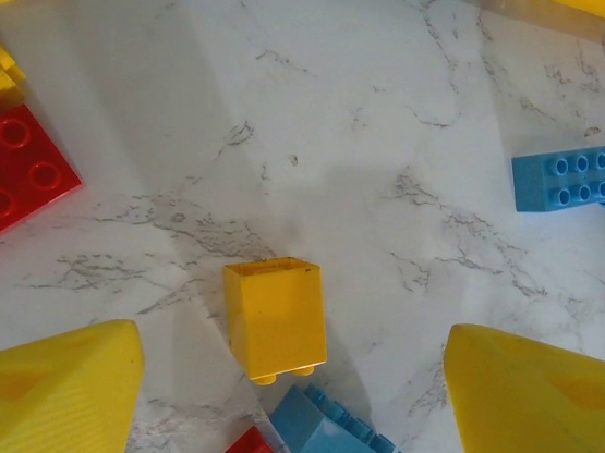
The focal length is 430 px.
In the real scene, the spot at (333,64) and the yellow brick seen at (275,317) are separated by 119 millimetres, point to point.
The estimated depth of the yellow brick seen at (275,317) from the camera is 159 millimetres.
The spot at (467,93) has a depth from the camera of 229 millimetres.
The segment joining the spot at (467,93) and the spot at (20,57) has a length of 208 millimetres.
